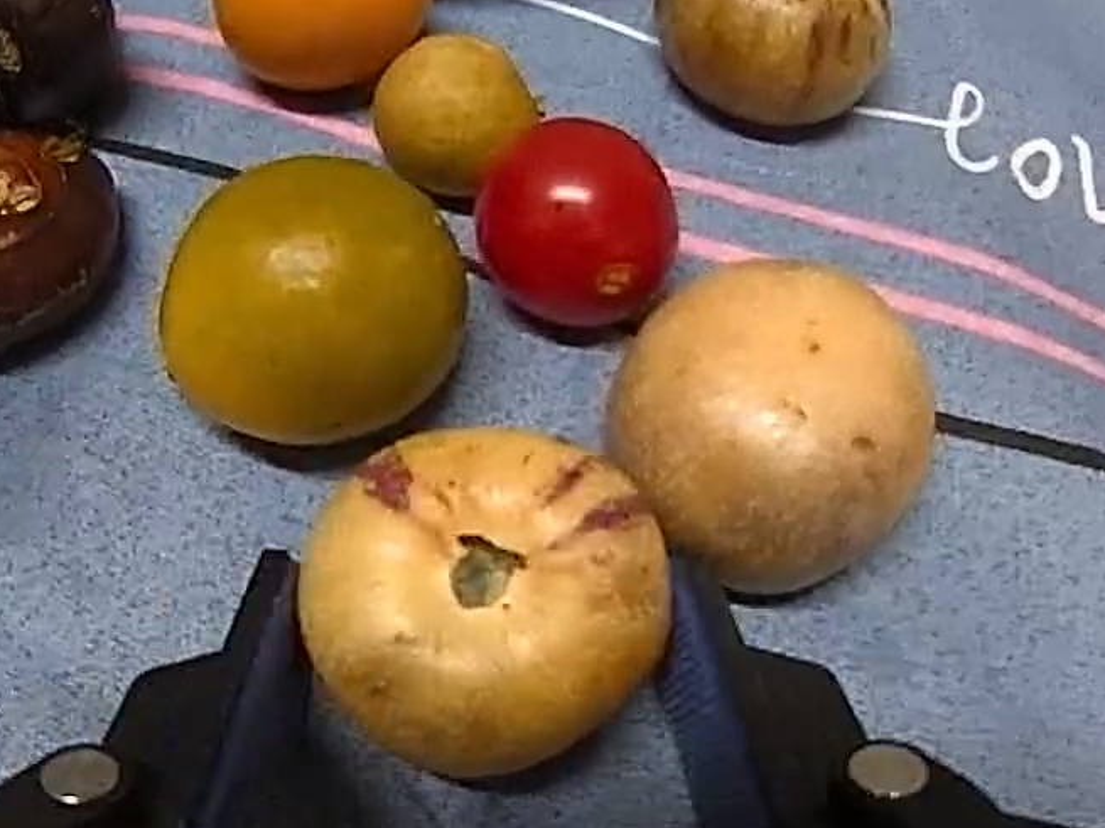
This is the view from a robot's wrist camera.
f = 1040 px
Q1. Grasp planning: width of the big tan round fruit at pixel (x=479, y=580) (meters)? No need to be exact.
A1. 0.04 metres

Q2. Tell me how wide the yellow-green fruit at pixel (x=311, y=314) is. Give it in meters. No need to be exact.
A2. 0.04 metres

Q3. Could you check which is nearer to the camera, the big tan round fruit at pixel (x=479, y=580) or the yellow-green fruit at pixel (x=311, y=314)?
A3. the big tan round fruit

